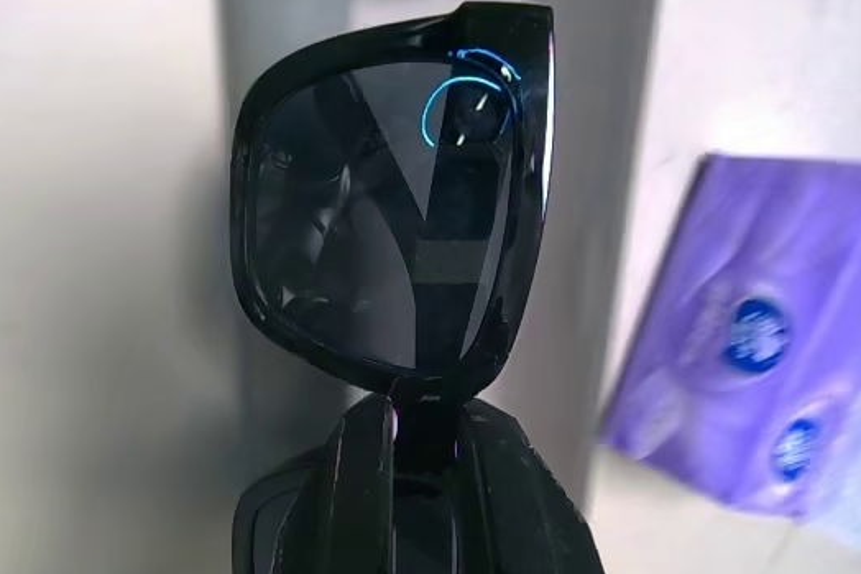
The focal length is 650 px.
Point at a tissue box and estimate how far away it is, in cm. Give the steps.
Position in the image: (759, 356)
Opposite edges: (743, 506), (759, 160)
Size in the image = √((759 − 743)² + (506 − 160)²) = 346 px
True size ≈ 12.0 cm
Distance = focal length × true size / size in the image = 650 × 12.0 / 346 = 22.5 cm
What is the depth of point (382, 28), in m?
0.102
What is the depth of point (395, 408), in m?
0.120
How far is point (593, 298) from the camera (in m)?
0.240
